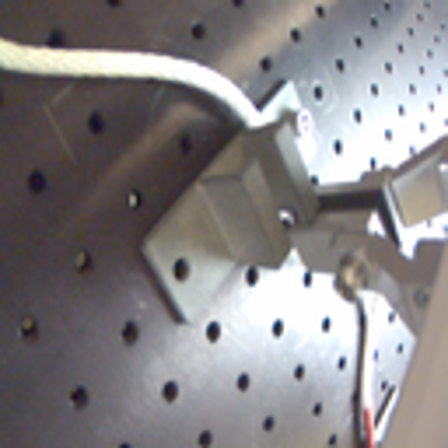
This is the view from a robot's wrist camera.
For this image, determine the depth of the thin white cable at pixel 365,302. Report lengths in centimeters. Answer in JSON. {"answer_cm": 20.0}
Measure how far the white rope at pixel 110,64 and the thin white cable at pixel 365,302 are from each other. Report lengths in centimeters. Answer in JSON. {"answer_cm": 16.4}
